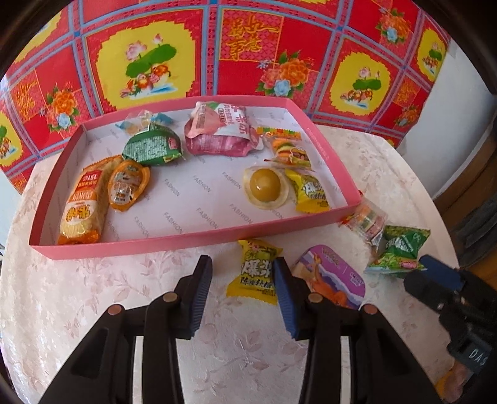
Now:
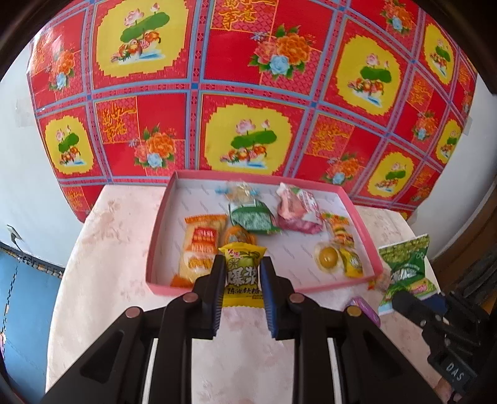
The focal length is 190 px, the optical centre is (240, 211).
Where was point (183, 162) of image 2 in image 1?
[87, 113]
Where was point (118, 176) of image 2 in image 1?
[43, 150]
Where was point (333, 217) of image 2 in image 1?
[274, 131]
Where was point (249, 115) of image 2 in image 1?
[136, 36]
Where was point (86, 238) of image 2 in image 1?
[15, 218]
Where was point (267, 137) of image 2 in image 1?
[164, 52]
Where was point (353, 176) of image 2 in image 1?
[304, 85]
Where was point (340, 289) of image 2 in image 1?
[290, 232]
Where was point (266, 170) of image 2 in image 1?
[176, 92]
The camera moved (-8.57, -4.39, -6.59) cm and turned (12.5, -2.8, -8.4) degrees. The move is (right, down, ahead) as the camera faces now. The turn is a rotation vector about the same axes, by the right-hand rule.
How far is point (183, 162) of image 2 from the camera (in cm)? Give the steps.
Same point in image 1: (87, 113)
Lens distortion: too large to triangulate
Depth by eye ≈ 25.8 cm
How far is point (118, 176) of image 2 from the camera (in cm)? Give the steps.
Same point in image 1: (43, 150)
Lens distortion: too large to triangulate
Depth by eye ≈ 26.2 cm
